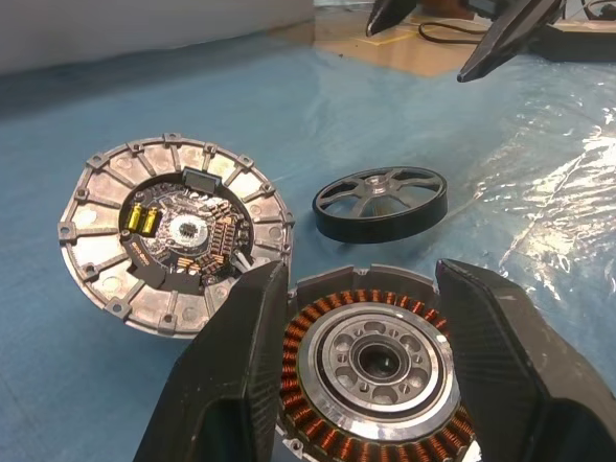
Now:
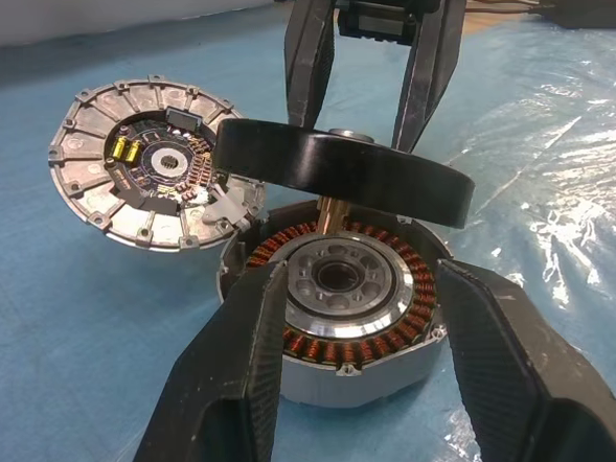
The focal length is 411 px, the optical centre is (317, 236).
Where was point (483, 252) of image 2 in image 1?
hidden
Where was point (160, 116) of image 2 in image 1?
[177, 178]
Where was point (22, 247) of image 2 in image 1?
[16, 314]
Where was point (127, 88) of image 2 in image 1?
[141, 149]
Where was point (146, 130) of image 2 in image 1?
[163, 194]
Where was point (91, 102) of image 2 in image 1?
[104, 168]
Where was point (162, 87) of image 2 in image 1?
[178, 146]
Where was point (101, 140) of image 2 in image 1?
[116, 211]
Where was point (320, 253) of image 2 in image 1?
[357, 332]
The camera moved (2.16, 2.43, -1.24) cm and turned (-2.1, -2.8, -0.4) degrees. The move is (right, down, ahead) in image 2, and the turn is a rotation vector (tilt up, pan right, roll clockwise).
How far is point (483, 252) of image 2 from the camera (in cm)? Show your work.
Same point in image 1: hidden, so can't triangulate
Depth by eye ≈ 21.7 cm
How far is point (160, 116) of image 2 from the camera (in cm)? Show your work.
Same point in image 1: (177, 178)
Lens distortion: small
Corrected for the turn = (177, 178) rotated by (2.1, 2.8, 0.4) degrees = (199, 163)
Parallax in y = 163 − 116 = 47 px
Pixels from centre = 163 − 236 = -73 px
Depth = (focal length × move down − pixels from centre × move ahead) ÷ parallax = (411 × 2.43 − (-73) × (-1.24)) ÷ 47 = (998.73 − 90.52) ÷ 47 = 908.21 ÷ 47 = 19.3 cm
